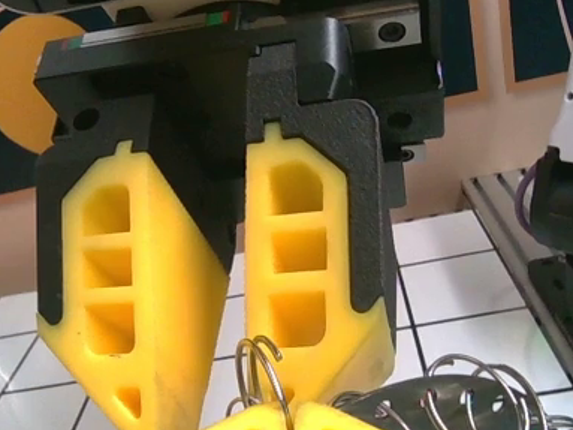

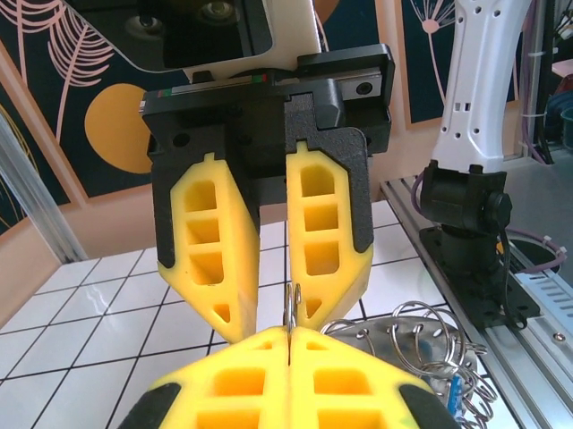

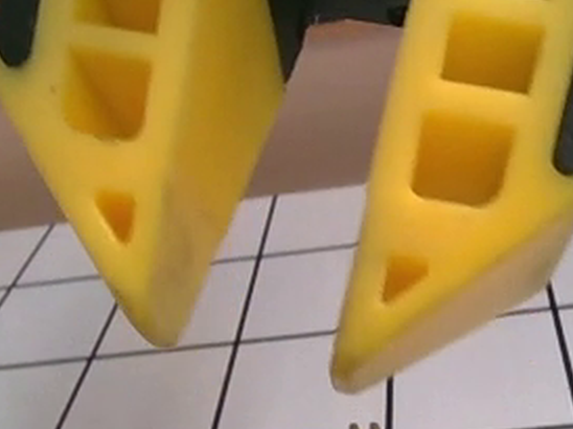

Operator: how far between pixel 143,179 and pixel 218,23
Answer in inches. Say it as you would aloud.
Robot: one inch
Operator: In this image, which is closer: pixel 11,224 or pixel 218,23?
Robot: pixel 218,23
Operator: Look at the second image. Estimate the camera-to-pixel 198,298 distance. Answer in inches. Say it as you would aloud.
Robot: four inches
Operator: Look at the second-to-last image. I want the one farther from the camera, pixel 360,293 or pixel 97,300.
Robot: pixel 97,300
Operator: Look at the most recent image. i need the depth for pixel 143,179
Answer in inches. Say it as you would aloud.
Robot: four inches
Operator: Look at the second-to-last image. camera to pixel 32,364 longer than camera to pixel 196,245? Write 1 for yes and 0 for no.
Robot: 1
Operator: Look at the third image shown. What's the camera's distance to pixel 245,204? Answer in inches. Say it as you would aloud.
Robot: twenty-seven inches
